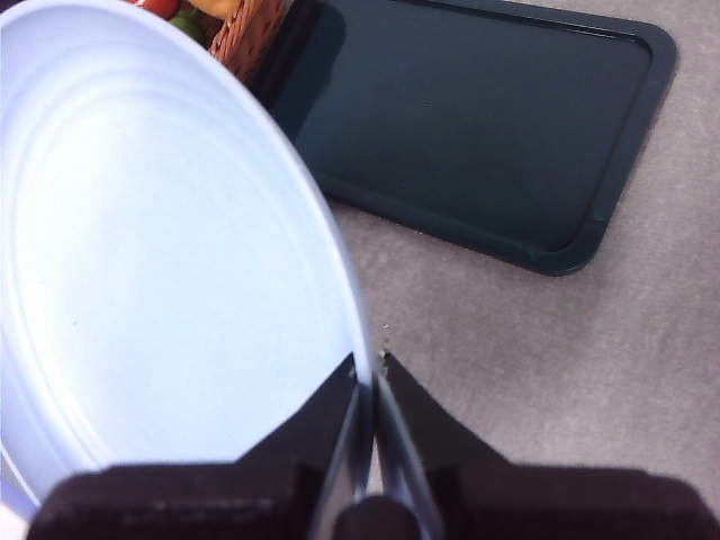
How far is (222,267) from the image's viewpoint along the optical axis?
16.0cm

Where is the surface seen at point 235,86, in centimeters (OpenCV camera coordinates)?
(-3.2, -4.4, 12.1)

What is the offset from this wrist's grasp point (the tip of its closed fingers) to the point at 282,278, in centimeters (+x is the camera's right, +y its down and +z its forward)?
(-2.5, -2.3, 1.6)

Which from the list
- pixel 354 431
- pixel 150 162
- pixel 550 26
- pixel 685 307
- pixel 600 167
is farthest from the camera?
pixel 550 26

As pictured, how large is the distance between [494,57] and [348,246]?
0.155 meters

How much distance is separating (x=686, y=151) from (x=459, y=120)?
130 mm

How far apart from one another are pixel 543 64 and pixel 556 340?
172 millimetres

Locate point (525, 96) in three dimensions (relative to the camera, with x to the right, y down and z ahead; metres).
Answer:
(0.098, -0.107, 0.317)

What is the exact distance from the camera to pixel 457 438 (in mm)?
88

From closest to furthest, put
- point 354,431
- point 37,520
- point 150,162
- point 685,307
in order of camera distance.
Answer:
point 37,520, point 354,431, point 150,162, point 685,307

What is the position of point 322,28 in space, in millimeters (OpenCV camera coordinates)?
(-35, -180, 382)

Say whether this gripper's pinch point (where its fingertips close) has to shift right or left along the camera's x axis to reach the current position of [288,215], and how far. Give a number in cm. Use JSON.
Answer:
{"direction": "left", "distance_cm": 2.2}

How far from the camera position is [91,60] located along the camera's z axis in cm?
15.2

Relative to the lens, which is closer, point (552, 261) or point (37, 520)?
point (37, 520)

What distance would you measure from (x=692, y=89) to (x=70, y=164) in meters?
0.317

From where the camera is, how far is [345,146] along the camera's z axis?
348 millimetres

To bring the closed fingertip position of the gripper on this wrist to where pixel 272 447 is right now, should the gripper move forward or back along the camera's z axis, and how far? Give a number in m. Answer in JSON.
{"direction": "back", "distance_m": 0.050}

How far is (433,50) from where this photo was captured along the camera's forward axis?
346 millimetres

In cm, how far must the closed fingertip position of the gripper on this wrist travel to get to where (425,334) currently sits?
17.3

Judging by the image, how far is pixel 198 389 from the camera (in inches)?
6.95

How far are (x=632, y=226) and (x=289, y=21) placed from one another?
0.946ft

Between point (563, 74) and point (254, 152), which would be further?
point (563, 74)

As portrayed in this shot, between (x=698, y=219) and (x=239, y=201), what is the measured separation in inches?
9.75

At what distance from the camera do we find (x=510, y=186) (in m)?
0.306

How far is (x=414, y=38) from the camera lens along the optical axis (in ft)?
1.158

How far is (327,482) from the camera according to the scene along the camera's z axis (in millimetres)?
79

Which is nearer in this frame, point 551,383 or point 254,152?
point 254,152
